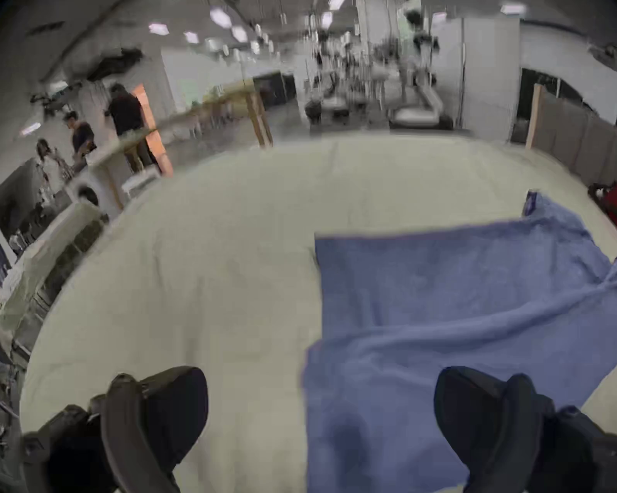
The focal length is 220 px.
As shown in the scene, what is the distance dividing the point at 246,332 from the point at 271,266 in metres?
0.106

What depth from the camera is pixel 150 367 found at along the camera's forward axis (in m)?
0.209

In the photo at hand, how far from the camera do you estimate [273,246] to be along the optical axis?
34.9cm

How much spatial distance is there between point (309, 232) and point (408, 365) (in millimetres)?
249

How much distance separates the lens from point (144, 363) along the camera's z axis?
0.701 ft

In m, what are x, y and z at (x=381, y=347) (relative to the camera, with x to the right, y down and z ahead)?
(0.073, 0.101, 0.197)

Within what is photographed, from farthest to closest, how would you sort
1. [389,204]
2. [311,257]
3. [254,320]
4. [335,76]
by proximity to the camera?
[335,76], [389,204], [311,257], [254,320]

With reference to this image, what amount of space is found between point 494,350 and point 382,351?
0.424 ft

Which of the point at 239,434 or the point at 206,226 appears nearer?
the point at 239,434

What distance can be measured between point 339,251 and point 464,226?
230mm

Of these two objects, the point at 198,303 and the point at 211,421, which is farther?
the point at 198,303

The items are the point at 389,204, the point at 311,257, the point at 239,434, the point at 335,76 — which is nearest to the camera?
the point at 239,434

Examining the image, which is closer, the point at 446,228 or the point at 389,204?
the point at 446,228

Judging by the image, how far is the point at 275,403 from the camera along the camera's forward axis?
17.1 centimetres

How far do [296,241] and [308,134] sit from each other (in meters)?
3.068

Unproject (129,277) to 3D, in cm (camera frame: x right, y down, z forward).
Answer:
(-38.0, 5.6, 36.2)

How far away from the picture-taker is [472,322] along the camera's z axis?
7.55 inches

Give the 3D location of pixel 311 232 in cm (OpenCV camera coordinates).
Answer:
(0.5, -2.3, 36.1)

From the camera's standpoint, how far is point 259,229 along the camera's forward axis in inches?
15.44

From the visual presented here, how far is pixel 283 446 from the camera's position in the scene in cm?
13.8

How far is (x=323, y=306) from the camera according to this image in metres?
0.247

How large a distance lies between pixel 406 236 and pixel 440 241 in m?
0.053

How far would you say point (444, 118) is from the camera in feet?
5.894
